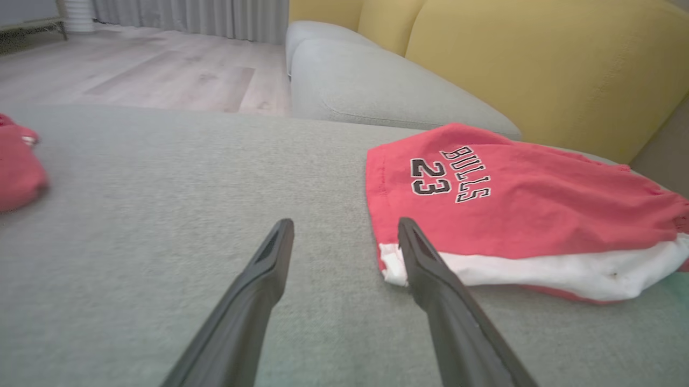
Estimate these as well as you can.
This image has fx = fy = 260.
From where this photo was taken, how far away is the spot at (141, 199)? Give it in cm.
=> 17.9 centimetres from the camera.
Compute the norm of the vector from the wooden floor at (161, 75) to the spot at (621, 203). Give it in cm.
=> About 206.7 centimetres.
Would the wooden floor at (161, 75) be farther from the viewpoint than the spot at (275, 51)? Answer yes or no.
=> no
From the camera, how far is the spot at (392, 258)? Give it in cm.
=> Roughly 16.2 centimetres.
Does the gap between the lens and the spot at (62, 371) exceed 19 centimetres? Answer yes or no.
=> no
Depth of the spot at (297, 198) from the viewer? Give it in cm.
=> Roughly 20.4 centimetres from the viewpoint.
